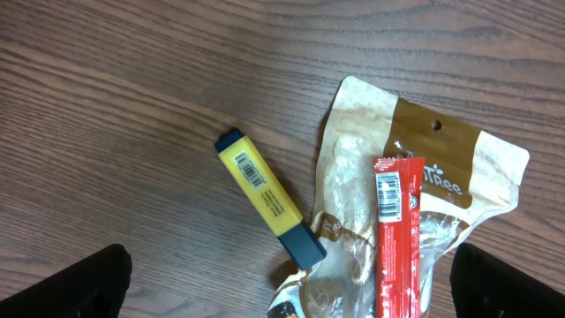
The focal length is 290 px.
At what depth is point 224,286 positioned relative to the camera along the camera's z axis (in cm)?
24.3

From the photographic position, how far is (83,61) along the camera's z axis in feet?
0.667

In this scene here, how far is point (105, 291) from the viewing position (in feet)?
0.261

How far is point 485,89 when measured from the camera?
0.214m

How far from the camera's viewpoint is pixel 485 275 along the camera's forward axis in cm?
7.6

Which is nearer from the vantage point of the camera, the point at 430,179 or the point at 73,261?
the point at 430,179

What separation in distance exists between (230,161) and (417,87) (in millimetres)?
148

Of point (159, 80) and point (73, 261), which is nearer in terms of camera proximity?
point (159, 80)

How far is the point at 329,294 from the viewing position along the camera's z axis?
217 mm

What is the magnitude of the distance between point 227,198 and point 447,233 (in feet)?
0.539

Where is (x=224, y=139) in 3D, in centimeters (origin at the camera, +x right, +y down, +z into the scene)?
(-4.3, -1.5, 20.8)

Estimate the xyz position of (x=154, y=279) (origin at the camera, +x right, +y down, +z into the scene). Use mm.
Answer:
(-109, 101, 241)

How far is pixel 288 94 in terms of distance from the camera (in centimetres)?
21.1

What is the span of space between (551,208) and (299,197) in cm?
20.8

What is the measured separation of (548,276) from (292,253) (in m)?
0.228

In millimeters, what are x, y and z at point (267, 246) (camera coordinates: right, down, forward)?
(-14, 70, 236)

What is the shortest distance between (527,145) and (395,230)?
136 millimetres

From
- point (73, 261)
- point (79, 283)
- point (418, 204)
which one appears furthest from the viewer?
point (73, 261)

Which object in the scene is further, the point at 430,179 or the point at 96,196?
the point at 96,196

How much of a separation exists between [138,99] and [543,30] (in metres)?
0.300

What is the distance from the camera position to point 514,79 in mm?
213

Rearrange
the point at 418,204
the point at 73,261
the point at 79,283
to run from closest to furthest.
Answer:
the point at 79,283
the point at 418,204
the point at 73,261

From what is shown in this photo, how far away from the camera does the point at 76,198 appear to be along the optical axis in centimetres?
22.4
